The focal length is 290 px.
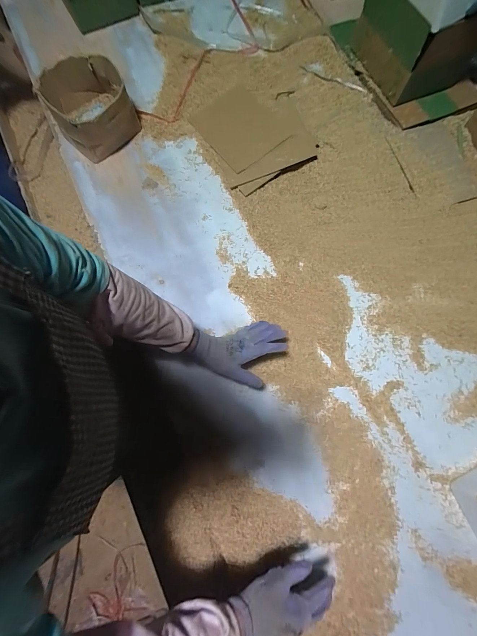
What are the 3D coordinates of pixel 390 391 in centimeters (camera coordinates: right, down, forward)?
(33.4, 16.2, 63.3)

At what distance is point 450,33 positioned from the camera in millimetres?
609

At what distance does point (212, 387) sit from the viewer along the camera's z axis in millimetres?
632

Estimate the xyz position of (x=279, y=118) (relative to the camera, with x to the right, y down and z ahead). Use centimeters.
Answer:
(10.5, -51.7, 74.7)

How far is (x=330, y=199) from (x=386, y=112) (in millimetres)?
308

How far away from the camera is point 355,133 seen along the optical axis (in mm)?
738

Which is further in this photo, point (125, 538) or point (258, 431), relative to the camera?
point (125, 538)

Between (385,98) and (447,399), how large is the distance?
0.770 m

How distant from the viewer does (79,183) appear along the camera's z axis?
0.721 meters

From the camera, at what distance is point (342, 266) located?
2.274 feet

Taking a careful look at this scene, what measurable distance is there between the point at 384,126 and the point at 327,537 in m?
0.975

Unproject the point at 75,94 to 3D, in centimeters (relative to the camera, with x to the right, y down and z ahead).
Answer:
(-40.0, -54.9, 70.8)

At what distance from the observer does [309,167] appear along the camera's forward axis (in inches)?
28.89

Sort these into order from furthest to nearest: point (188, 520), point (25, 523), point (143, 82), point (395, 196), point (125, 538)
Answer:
point (125, 538), point (143, 82), point (395, 196), point (188, 520), point (25, 523)

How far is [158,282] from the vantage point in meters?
0.680

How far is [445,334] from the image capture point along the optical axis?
0.660 metres

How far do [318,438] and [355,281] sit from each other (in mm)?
368

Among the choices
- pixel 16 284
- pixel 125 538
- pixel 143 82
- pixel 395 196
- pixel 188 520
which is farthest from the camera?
pixel 125 538

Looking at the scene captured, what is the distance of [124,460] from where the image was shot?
0.606 m

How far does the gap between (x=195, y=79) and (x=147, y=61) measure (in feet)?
0.562

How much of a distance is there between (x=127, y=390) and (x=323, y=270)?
0.526 m

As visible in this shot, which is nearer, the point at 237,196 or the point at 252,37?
the point at 237,196

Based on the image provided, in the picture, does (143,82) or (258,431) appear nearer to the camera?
(258,431)
